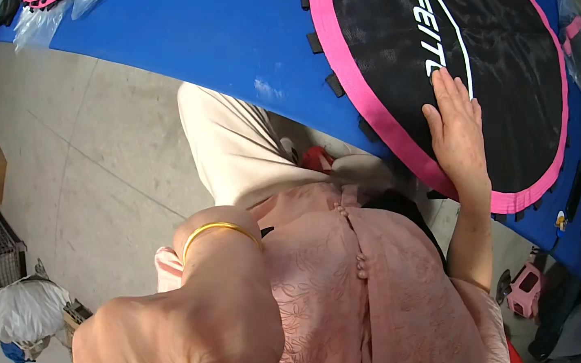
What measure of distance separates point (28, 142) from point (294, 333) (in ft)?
8.884

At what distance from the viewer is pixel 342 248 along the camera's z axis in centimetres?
25.9

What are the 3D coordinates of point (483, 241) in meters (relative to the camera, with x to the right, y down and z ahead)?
(0.294, 0.093, 0.288)

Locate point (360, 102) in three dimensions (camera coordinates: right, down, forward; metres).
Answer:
(0.101, -0.109, 0.333)

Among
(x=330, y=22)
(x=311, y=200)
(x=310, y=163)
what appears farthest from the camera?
(x=310, y=163)

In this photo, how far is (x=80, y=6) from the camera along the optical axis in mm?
289

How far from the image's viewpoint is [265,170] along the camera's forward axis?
0.468m

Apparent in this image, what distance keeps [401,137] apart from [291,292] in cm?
26.4

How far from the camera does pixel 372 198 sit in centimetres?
43.2

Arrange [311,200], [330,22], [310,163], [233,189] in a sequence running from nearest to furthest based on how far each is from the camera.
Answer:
[330,22], [311,200], [233,189], [310,163]

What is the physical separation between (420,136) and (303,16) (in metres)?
0.251

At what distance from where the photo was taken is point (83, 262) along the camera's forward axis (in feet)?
3.784

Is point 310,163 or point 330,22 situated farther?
point 310,163

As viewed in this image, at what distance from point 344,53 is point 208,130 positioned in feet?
0.967

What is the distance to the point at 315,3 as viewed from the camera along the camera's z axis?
12.35 inches

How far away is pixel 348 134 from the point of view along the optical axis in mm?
352

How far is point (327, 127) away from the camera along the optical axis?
1.150 ft

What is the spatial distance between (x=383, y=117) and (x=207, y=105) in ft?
1.090

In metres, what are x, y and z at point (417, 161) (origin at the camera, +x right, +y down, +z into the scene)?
(0.191, -0.027, 0.341)

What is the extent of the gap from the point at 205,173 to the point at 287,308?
0.361 m

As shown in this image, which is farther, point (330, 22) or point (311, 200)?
point (311, 200)

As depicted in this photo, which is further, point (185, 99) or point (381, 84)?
point (185, 99)

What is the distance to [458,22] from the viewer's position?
1.012 feet
